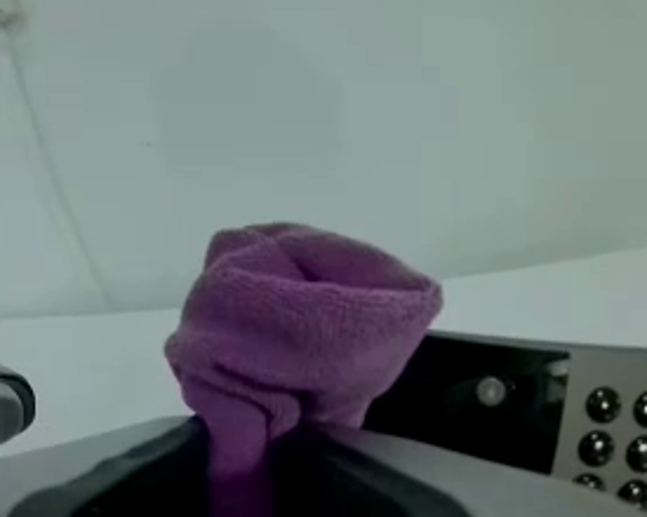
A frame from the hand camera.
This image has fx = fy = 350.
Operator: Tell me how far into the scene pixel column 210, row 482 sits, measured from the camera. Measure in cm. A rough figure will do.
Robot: Depth: 9cm.
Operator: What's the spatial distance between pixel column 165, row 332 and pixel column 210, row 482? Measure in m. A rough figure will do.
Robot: approx 0.31m
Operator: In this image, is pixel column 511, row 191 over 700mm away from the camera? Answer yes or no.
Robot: No.
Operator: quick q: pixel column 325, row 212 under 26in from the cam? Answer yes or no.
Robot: Yes.
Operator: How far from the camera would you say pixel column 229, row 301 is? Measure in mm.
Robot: Close to 98mm.
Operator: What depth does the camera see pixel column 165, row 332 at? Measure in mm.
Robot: I'd say 365mm.
